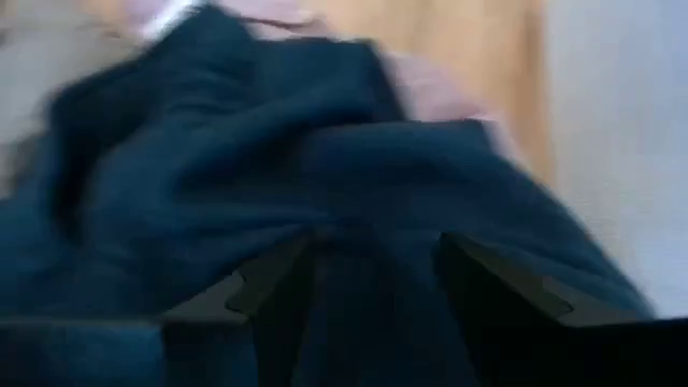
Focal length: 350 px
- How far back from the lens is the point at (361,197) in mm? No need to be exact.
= 139
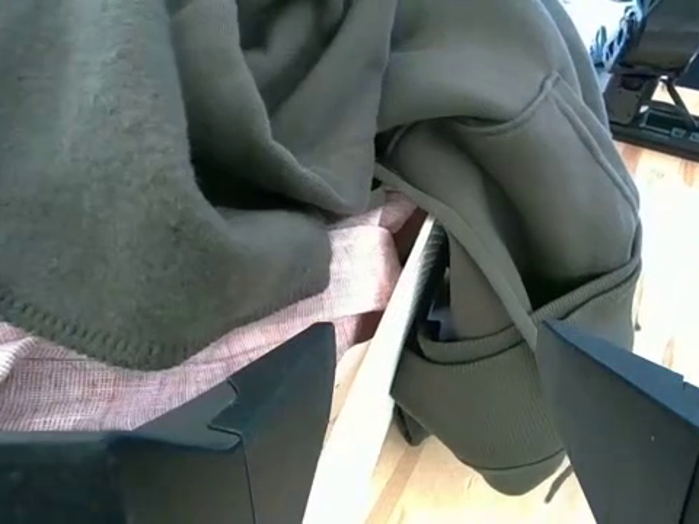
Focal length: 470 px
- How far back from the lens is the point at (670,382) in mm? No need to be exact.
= 69
